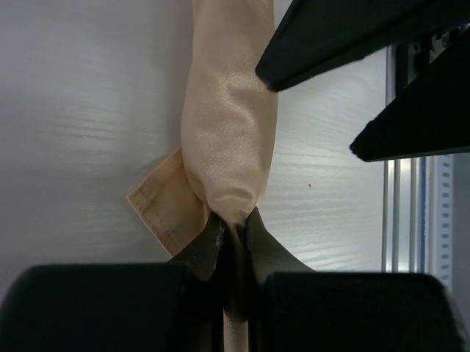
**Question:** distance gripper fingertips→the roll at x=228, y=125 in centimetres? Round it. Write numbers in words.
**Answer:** Five centimetres.

